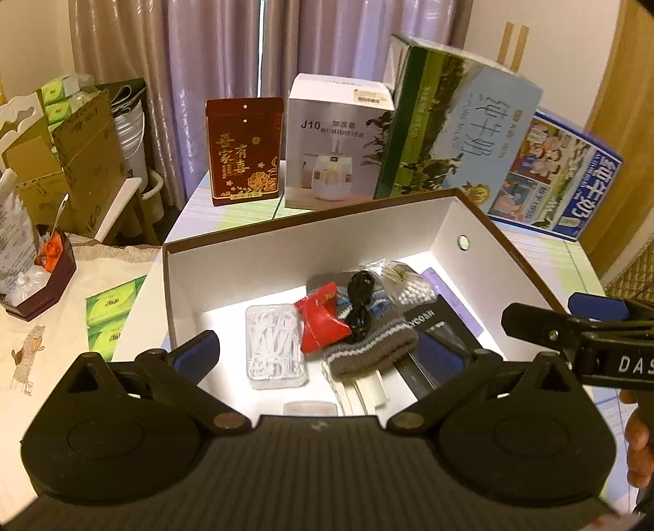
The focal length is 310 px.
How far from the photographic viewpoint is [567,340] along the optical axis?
0.107 m

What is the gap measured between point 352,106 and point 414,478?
37.5 cm

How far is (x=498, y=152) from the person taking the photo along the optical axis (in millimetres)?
366

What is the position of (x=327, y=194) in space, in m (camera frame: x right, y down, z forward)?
(0.011, -0.095, 0.443)

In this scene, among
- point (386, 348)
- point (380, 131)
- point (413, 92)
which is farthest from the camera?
point (380, 131)

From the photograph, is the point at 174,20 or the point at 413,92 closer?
the point at 413,92

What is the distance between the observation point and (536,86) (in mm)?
279

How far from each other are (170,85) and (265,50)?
1.539ft

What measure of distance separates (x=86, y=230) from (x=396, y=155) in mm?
946

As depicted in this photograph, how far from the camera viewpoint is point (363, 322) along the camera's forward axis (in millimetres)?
285

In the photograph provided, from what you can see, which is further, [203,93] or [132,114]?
[203,93]

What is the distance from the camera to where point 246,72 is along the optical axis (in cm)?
106.6

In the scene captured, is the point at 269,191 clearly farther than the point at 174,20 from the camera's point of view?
No

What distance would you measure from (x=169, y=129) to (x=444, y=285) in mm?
1369

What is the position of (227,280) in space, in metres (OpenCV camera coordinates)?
(-0.095, 0.022, 0.305)

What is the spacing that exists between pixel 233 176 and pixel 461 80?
0.338m

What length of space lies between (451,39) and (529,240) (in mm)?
1013

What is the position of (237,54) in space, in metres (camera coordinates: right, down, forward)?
(-0.342, -0.849, 1.022)

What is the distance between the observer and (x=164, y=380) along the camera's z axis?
0.241 ft

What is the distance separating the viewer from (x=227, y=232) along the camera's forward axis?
10.24 inches

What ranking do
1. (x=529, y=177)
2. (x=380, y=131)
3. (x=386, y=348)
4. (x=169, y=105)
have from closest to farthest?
1. (x=386, y=348)
2. (x=380, y=131)
3. (x=529, y=177)
4. (x=169, y=105)

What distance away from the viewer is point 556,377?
0.216ft

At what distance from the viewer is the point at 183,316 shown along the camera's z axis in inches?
10.10
